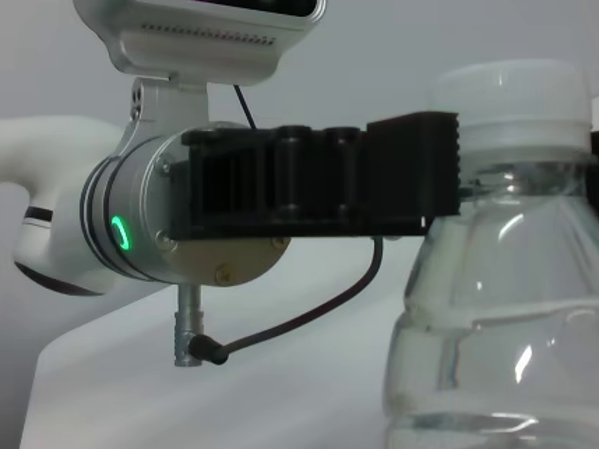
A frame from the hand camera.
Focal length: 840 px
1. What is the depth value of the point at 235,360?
around 23.1 inches
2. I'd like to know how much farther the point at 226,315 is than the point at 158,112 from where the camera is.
around 14.1 inches
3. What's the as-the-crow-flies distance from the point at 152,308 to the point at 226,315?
around 3.8 inches
